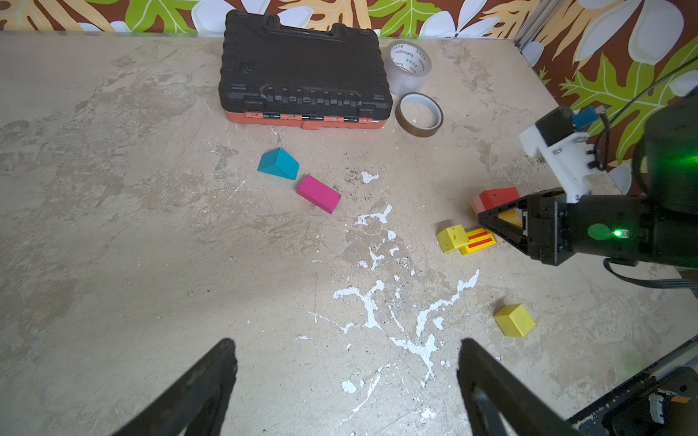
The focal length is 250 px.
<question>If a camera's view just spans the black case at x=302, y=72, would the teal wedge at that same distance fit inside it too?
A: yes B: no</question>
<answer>A</answer>
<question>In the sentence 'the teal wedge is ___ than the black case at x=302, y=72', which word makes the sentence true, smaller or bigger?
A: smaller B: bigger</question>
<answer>A</answer>
